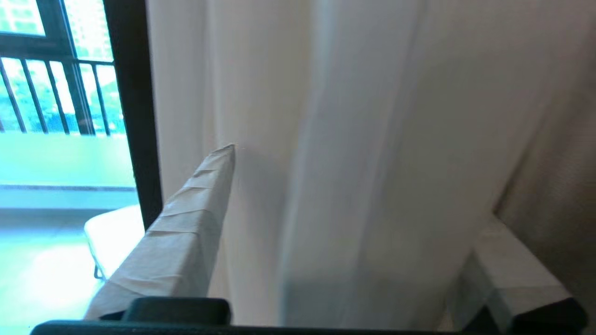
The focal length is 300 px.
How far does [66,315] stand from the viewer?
144.6 cm

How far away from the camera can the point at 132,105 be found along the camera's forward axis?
0.380 m

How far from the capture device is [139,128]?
39.6 cm

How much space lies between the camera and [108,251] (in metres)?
1.340
